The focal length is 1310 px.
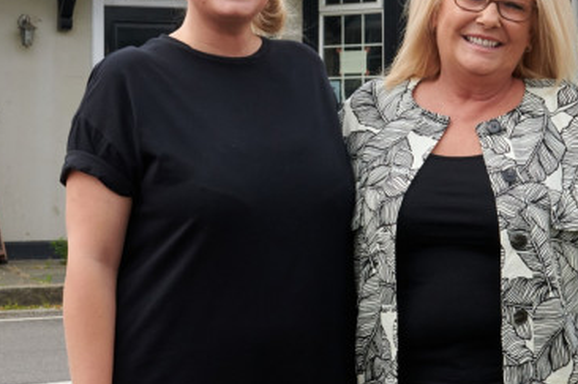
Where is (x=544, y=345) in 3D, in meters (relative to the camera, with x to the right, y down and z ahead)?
(0.48, 0.29, 2.45)

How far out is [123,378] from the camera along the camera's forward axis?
241cm

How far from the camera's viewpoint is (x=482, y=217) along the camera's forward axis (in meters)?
2.48

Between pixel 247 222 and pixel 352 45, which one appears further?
pixel 352 45

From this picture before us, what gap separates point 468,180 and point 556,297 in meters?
0.28

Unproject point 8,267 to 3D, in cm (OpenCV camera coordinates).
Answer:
(-284, 77, 1323)

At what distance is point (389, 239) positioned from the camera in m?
2.49

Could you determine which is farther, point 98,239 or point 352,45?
point 352,45

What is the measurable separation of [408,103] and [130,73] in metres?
0.61

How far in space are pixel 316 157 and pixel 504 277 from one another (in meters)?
0.42

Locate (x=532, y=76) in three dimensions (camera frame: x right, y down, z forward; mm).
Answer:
(498, -235, 2662)

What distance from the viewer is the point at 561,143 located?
2.55 meters

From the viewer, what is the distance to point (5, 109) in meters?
14.1

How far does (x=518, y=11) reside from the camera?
2584 mm

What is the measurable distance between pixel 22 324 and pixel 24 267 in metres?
3.10

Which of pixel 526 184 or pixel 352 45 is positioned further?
pixel 352 45

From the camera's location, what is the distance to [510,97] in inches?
104

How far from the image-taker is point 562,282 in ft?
8.10

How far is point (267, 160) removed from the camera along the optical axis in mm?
2388

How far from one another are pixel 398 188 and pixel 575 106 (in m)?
0.40

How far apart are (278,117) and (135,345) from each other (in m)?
0.50
